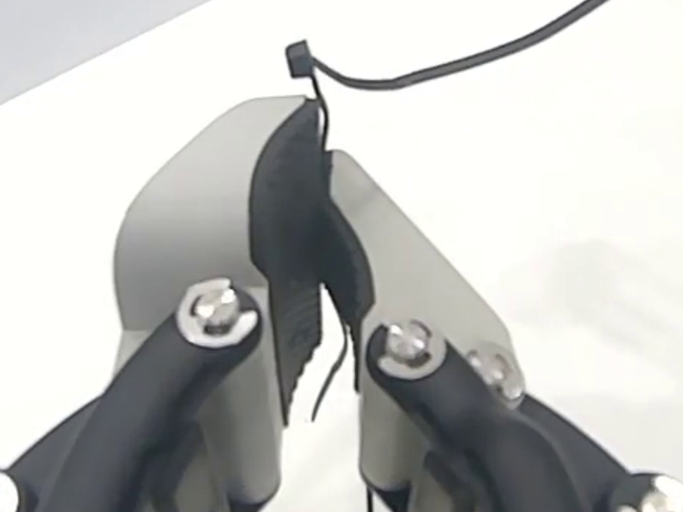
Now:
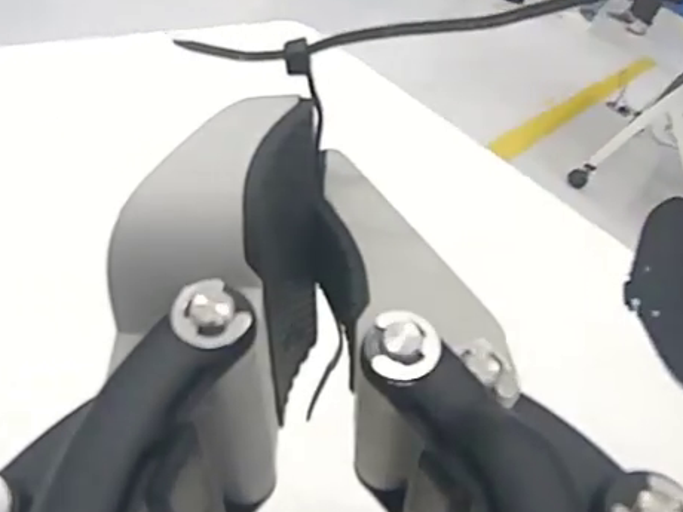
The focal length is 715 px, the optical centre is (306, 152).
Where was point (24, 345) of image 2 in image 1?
hidden
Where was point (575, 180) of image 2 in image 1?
out of view
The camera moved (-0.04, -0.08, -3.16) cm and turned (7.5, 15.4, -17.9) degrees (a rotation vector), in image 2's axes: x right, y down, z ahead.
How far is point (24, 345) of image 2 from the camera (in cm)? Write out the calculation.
Match in image 1: hidden, so can't triangulate
Estimated depth ≈ 33.1 cm
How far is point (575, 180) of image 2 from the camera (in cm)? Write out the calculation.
Match in image 1: out of view, so can't triangulate
Estimated depth ≈ 245.5 cm
